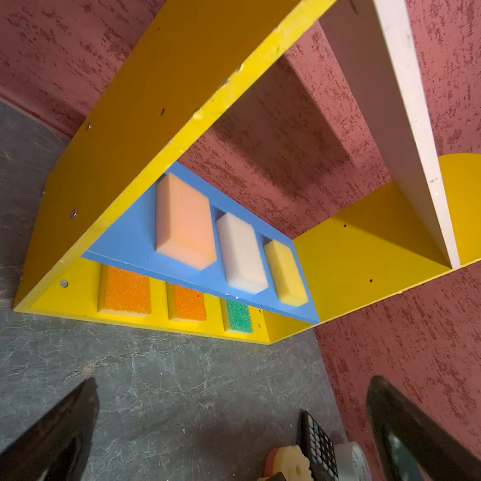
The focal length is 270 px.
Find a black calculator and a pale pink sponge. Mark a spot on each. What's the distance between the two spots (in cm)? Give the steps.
Black calculator: pixel (316, 446), depth ≈ 57.4 cm
Pale pink sponge: pixel (183, 211), depth ≈ 32.9 cm
Gap in the image plane ≈ 50.4 cm
Depth gap = 57.4 - 32.9 = 24.5 cm
Total distance = sqrt(gap in the image plane^2 + depth gap^2) = sqrt(50.4^2 + 24.5^2) = 56.0 cm
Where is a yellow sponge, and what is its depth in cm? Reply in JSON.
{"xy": [287, 279], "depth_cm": 48.2}
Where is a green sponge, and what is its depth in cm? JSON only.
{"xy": [236, 316], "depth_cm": 55.4}
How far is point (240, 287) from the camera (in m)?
0.39
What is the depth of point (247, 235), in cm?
43.8
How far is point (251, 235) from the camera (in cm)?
45.0
